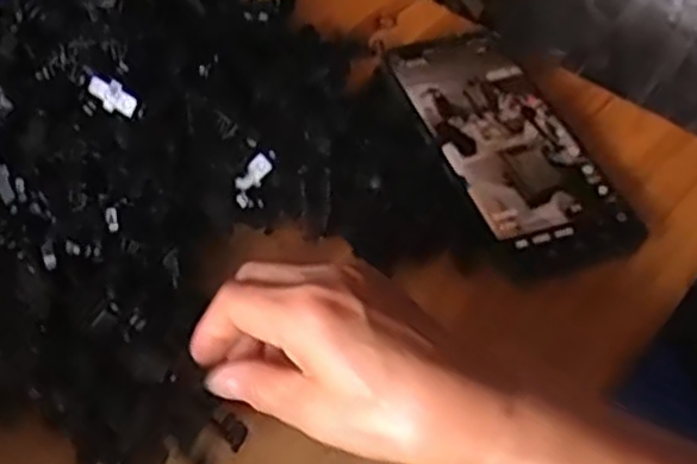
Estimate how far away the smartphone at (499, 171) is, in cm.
44.3
